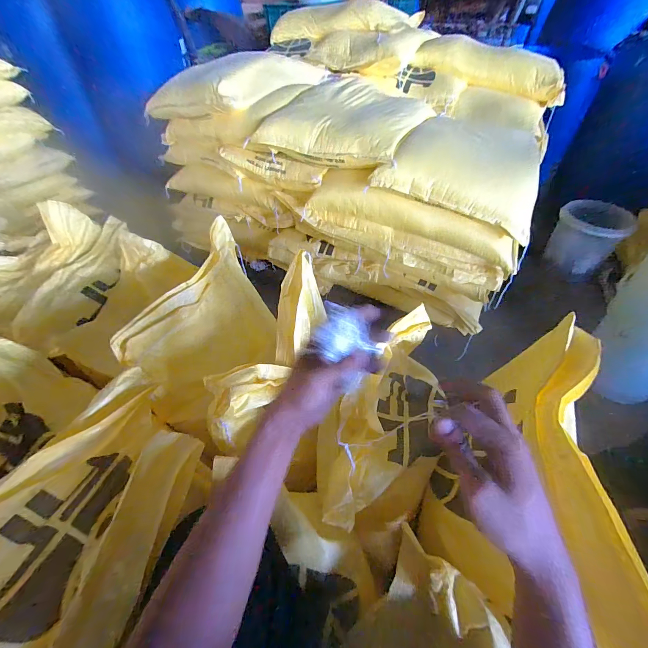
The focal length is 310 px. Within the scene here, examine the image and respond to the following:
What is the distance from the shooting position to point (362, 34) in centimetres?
123.9

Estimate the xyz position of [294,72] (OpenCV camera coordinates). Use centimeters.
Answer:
(-10.6, -90.9, 113.0)

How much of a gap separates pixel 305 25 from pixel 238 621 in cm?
184.4

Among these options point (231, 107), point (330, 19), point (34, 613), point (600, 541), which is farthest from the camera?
point (330, 19)

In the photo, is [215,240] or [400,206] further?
[400,206]

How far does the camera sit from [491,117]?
3.829 feet

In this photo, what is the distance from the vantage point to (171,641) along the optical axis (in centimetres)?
25.1

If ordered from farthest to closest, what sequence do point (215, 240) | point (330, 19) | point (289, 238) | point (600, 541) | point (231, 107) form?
point (330, 19) → point (289, 238) → point (231, 107) → point (215, 240) → point (600, 541)

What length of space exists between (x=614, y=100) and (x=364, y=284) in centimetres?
135.9

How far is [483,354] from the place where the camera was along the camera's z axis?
70.68 inches

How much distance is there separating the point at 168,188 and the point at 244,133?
457 millimetres

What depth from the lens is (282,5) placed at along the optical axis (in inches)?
66.50

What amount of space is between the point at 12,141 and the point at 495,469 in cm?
187.3

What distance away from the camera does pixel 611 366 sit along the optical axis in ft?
3.26

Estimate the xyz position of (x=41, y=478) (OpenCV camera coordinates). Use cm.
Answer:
(-36.0, 19.7, 39.9)

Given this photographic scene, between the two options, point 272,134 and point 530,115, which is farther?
point 530,115

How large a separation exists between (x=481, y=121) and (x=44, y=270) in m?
1.51

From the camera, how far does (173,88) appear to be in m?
1.05

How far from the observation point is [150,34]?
145.7cm

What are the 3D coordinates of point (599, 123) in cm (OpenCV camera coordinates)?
(120.8, -88.1, 137.4)

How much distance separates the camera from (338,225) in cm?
95.3

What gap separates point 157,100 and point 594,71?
6.836 feet

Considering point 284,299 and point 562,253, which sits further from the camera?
point 562,253
